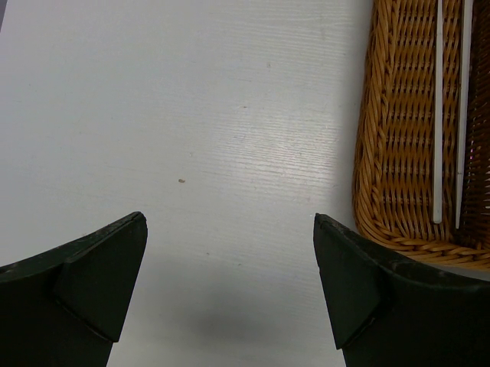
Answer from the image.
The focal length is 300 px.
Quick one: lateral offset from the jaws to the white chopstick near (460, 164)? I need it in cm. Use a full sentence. Seen from the wrist camera, the white chopstick near (460, 164) is offset from the fingertips by 21 centimeters to the right.
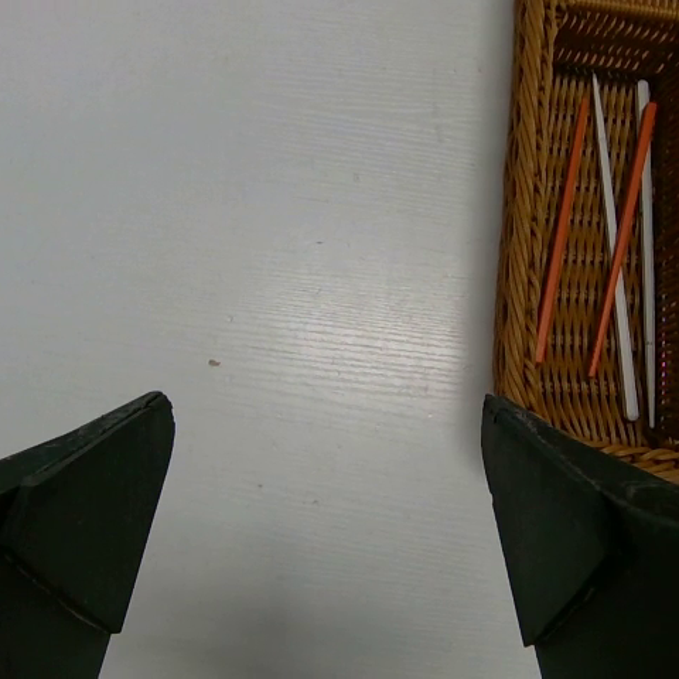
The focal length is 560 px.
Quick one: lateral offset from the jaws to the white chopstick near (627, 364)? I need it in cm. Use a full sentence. Seen from the wrist camera, the white chopstick near (627, 364) is offset from the fingertips by 17 centimeters to the right.
